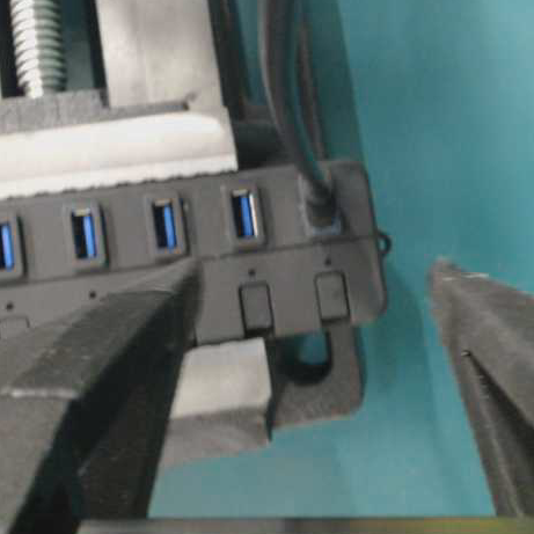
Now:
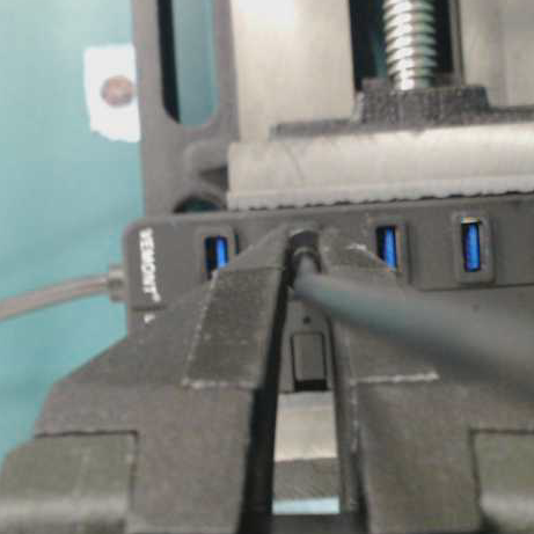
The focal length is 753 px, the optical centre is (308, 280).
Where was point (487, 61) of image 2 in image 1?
[127, 73]
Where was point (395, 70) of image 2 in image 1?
[24, 80]
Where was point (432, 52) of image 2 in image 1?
[59, 64]
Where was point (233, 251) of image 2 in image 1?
out of view
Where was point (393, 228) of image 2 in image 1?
[7, 224]
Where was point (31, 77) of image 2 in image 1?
out of view
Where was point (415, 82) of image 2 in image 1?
[43, 91]
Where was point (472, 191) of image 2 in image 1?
[84, 186]
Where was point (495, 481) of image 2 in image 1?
out of view
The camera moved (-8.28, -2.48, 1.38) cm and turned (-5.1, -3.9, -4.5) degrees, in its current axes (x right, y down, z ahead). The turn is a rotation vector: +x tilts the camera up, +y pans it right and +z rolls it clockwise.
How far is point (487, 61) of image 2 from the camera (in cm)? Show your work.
Match in image 1: (127, 73)
Lens distortion: small
Corrected for the turn = (127, 73) rotated by (5.1, 3.9, 4.5) degrees = (195, -10)
Disparity in x = 195 - 487 = -292 px
Pixels from centre = 195 - 308 = -113 px
Depth = (focal length × move right - pixels from centre × move ahead) / disparity = (753 × (-8.28) - (-113) × 1.38) / (-292) = (-6234.84 - (-155.94)) / (-292) = -6078.9 / (-292) = 20.8 cm
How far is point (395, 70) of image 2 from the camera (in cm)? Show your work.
Match in image 1: (24, 80)
Lens distortion: small
Corrected for the turn = (24, 80) rotated by (5.1, 3.9, 4.5) degrees = (93, -8)
Disparity in x = 93 - 395 = -302 px
Pixels from centre = 93 - 308 = -215 px
Depth = (focal length × move right - pixels from centre × move ahead) / disparity = (753 × (-8.28) - (-215) × 1.38) / (-302) = (-6234.84 - (-296.7)) / (-302) = -5938.14 / (-302) = 19.7 cm
